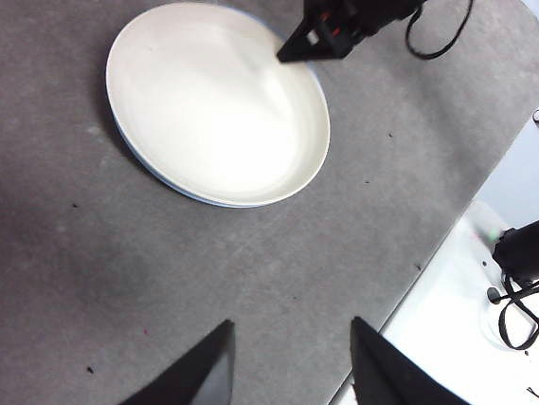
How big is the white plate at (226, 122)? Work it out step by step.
True span ≈ 20.6 cm
Edges: (130, 22), (301, 188)
Apparent span = √((301 - 130)² + (188 - 22)²) = 238 px
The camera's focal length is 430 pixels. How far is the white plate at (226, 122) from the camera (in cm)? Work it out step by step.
Distance from the camera = focal length · true span / apparent span = 430 · 20.6 / 238 = 37.2 cm
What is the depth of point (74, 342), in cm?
29.6
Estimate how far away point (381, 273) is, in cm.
43.4
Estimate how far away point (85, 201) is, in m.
0.332
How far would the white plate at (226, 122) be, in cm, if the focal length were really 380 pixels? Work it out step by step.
Distance from the camera = focal length · true span / apparent span = 380 · 20.6 / 238 = 32.9 cm
